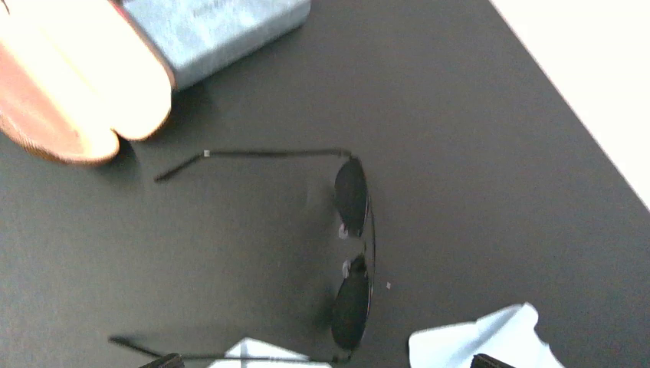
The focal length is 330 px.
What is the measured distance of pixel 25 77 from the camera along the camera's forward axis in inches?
8.73

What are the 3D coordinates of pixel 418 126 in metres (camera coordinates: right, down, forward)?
(0.098, -0.060, 0.336)

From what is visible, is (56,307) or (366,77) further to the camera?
(366,77)

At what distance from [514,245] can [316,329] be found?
0.219m

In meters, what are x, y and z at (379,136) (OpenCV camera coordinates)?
(0.056, -0.047, 0.317)

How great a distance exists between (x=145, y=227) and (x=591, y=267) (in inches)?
17.11

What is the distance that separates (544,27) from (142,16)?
18.77 inches

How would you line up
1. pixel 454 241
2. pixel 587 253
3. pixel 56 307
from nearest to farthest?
pixel 56 307 → pixel 454 241 → pixel 587 253

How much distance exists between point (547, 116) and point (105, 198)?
481 millimetres

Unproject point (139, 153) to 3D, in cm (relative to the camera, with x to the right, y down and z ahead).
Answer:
(-13.2, -2.3, 24.0)

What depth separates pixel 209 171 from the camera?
0.252m

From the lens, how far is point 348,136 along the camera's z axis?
0.304 metres

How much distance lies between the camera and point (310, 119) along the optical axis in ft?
0.974

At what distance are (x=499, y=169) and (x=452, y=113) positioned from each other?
0.259ft

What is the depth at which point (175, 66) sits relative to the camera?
235mm

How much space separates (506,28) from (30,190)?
21.37 inches

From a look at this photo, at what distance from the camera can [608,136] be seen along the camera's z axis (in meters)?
0.433

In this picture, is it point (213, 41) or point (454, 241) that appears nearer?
point (213, 41)

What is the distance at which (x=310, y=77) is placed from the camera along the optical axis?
0.312 metres

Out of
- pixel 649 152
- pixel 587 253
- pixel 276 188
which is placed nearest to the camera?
pixel 276 188

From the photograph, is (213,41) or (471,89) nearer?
(213,41)

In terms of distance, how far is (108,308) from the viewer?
0.204 metres

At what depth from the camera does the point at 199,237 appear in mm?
235
